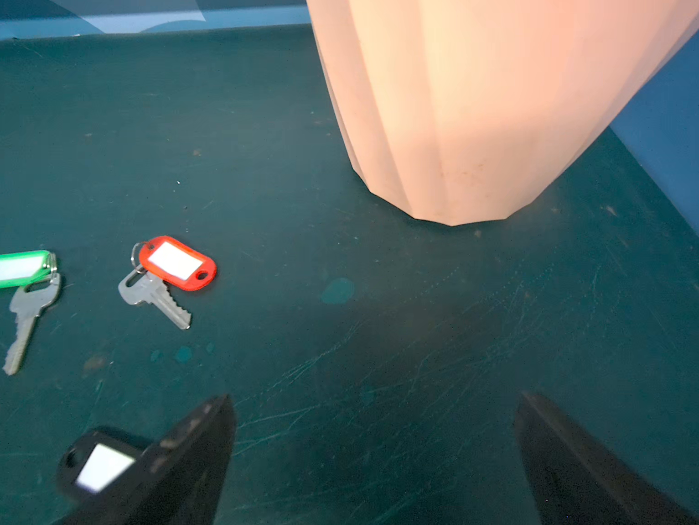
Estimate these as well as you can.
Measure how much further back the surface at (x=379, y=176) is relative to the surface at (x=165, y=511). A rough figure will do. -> Around 119mm
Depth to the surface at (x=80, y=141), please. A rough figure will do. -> Around 269mm
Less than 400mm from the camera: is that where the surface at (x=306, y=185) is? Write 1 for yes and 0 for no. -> 1
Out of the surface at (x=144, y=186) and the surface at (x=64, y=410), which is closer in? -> The surface at (x=64, y=410)
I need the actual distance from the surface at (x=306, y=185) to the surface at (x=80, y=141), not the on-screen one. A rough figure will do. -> Around 201mm
